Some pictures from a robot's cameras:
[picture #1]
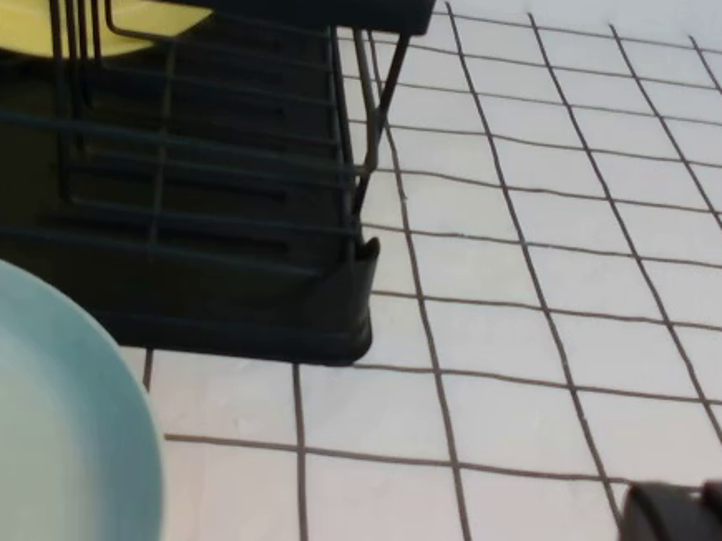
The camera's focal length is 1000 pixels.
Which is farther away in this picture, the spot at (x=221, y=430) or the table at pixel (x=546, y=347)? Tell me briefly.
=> Looks like the table at pixel (x=546, y=347).
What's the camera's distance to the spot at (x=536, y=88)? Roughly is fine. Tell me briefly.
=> The spot at (x=536, y=88) sits about 539 millimeters away.
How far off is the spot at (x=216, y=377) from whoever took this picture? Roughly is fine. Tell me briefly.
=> 335 millimeters, roughly.
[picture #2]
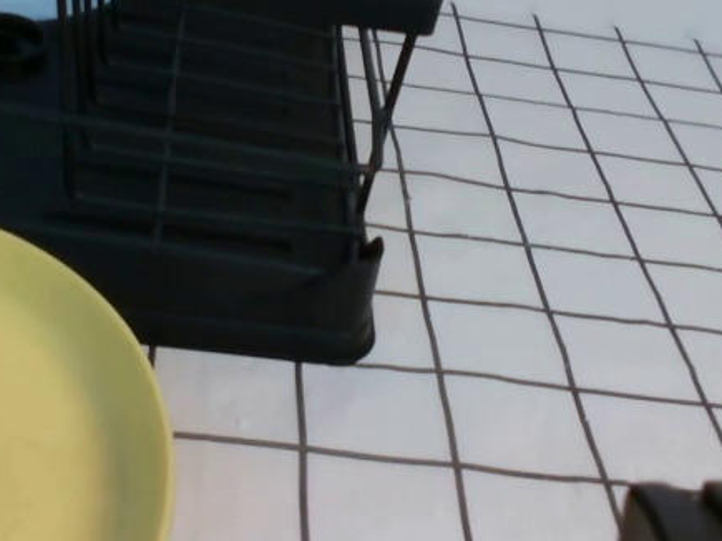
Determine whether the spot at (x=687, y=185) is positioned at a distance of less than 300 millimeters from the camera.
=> No
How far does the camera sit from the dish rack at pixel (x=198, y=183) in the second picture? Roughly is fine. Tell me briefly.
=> 389 millimeters from the camera.
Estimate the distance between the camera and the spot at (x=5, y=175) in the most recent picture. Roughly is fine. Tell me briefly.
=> Maybe 362 millimeters.
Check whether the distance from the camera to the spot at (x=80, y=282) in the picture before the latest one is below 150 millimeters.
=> No
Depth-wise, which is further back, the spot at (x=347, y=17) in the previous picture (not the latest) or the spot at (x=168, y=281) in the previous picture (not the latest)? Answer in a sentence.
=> That would be the spot at (x=168, y=281) in the previous picture (not the latest).
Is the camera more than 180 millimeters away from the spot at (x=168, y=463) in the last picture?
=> Yes
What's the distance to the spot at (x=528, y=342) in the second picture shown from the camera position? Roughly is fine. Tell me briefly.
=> 391 millimeters, roughly.
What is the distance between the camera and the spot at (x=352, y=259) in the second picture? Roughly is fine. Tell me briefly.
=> The depth is 364 millimeters.
